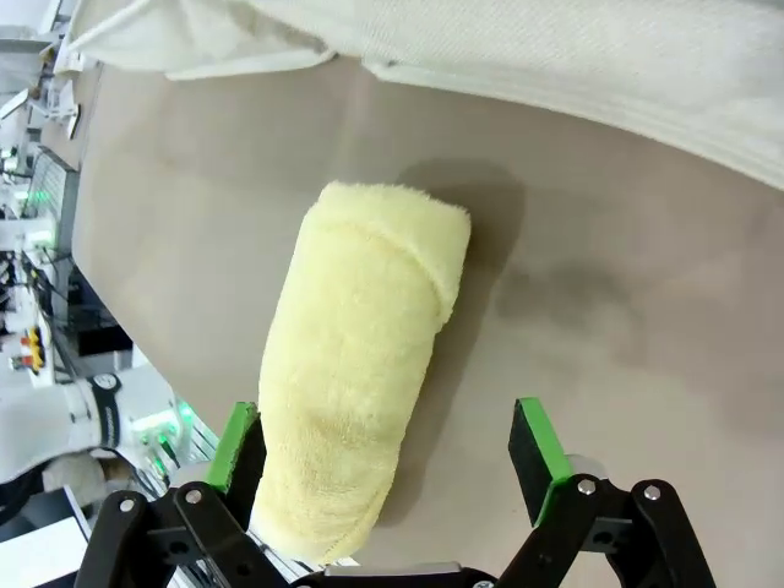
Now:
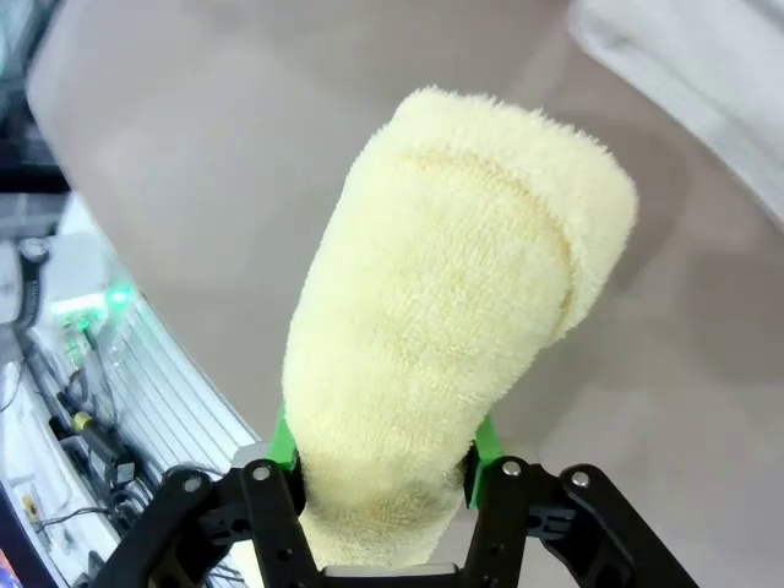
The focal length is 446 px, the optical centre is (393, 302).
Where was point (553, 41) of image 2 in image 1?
[358, 90]
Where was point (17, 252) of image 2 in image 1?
[92, 386]
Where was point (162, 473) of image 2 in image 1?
hidden
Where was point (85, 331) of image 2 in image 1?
[163, 445]
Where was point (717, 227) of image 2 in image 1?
[531, 170]
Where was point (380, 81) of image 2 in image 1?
[266, 178]
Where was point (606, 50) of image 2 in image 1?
[388, 75]
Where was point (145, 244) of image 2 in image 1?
[167, 352]
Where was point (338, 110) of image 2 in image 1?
[248, 210]
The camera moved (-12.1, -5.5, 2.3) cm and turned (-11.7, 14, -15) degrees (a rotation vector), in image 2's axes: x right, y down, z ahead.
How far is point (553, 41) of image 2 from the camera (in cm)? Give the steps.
Same point in image 1: (358, 90)
Lens distortion: too large to triangulate
Depth by eye: about 19.4 cm
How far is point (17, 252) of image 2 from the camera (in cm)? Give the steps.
Same point in image 1: (92, 386)
Lens distortion: too large to triangulate
Depth by eye: about 42.5 cm
